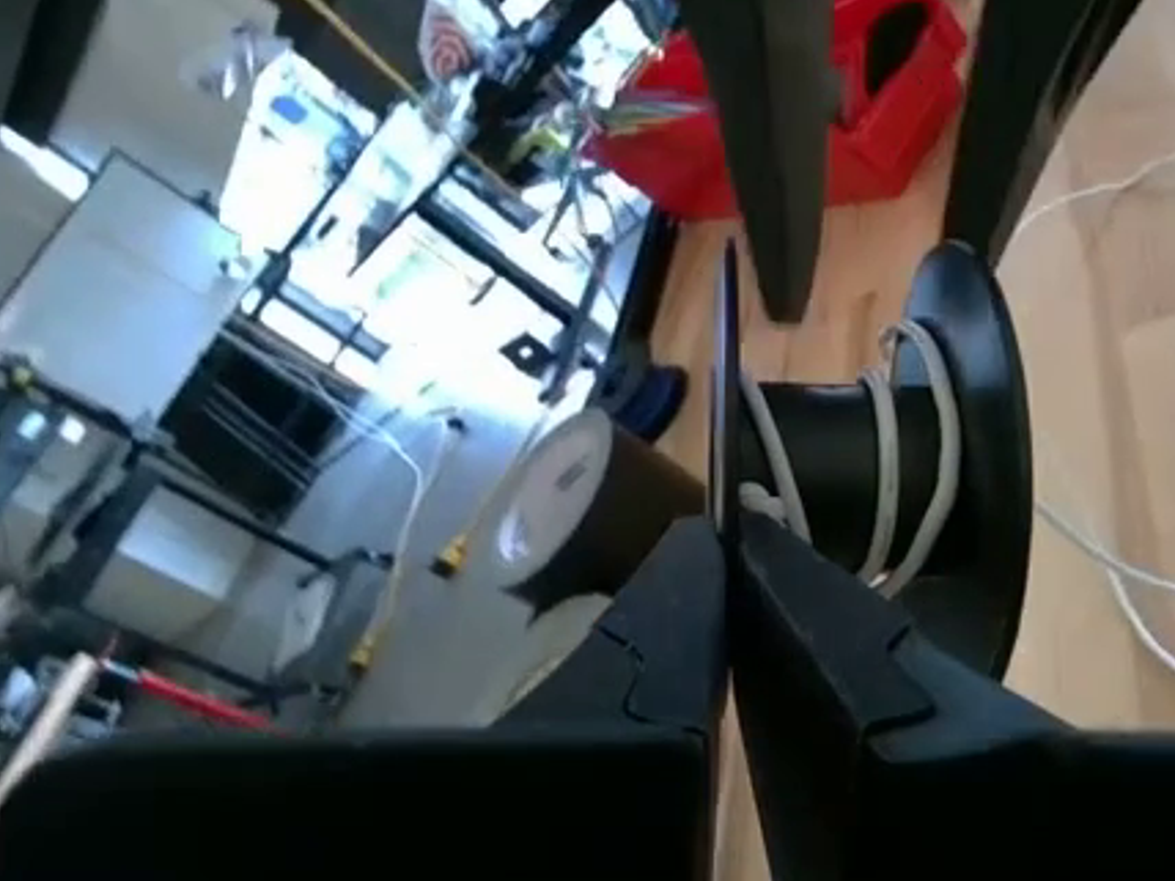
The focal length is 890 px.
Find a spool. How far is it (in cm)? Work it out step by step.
Location: (591, 503)
Edge pixels: (506, 591), (650, 447)
Apparent span = sqrt((650 - 506)^2 + (591 - 447)^2) = 204 px
Physical span ≈ 10.1 cm
Distance from the camera = focal length * physical span / apparent span = 890 * 10.1 / 204 = 44.1 cm
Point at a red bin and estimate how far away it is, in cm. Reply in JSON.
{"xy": [665, 160], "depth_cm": 62.9}
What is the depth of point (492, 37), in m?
3.232
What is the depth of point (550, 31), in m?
2.187
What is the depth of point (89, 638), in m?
2.751
